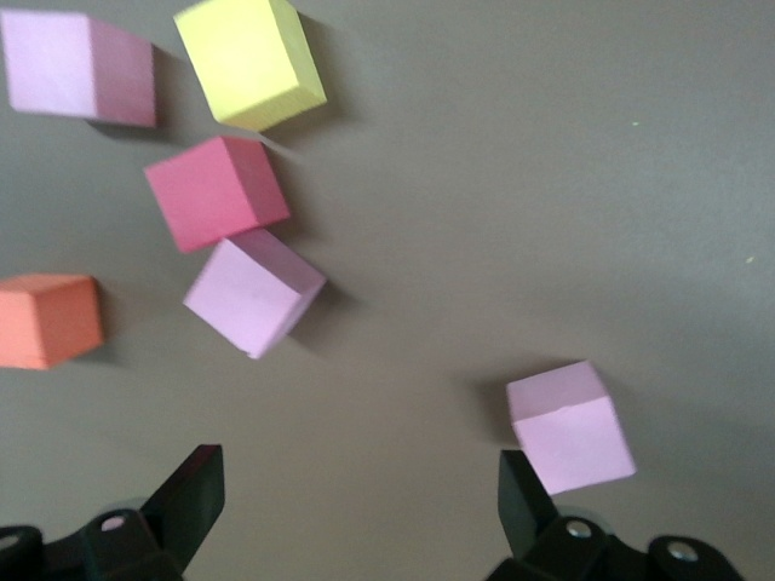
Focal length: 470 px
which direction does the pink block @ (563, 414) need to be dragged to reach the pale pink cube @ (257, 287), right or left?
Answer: left
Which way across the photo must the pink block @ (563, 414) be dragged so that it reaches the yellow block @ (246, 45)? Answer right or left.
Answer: left
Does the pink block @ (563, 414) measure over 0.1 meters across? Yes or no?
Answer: no
